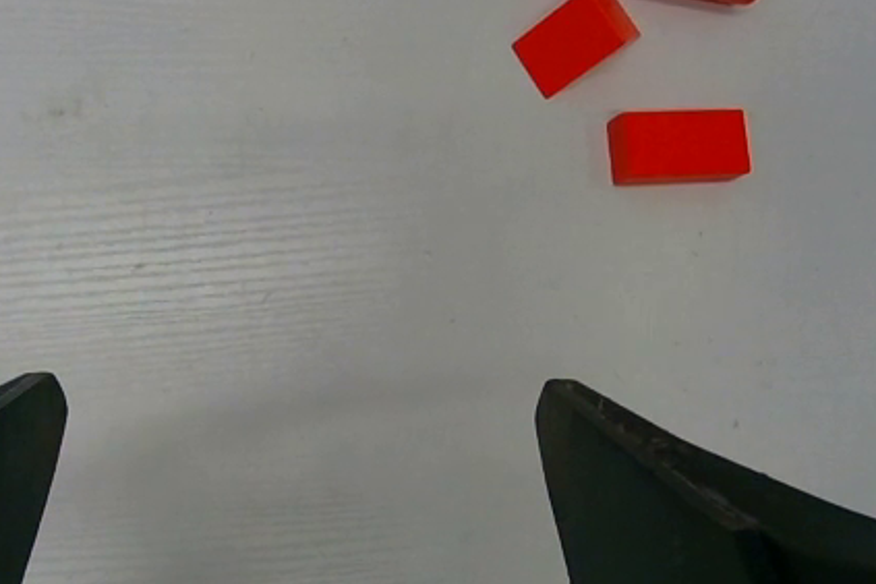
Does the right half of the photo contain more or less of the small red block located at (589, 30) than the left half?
more
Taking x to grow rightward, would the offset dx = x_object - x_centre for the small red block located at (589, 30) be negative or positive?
positive
